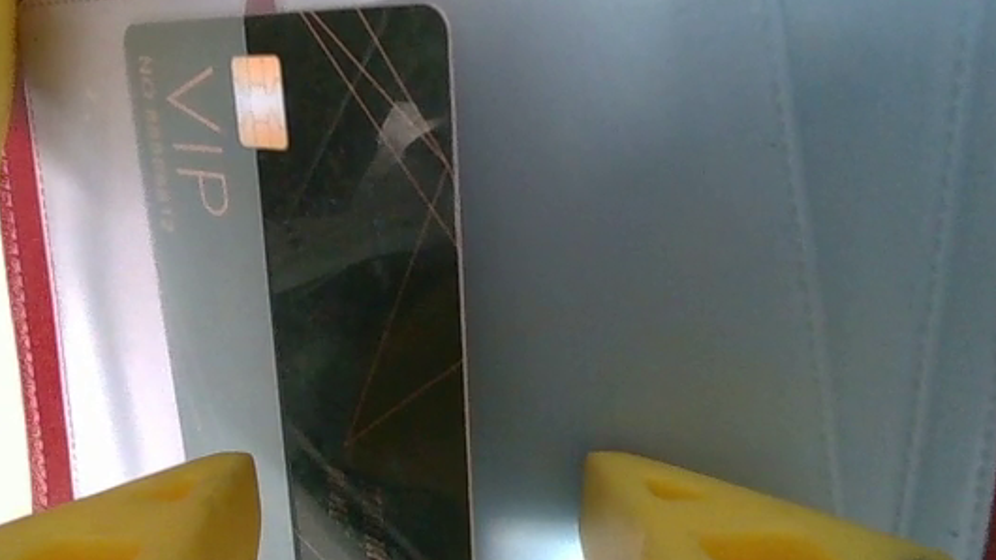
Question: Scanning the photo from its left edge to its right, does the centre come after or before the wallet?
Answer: after

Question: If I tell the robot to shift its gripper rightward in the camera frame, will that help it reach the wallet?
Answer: no

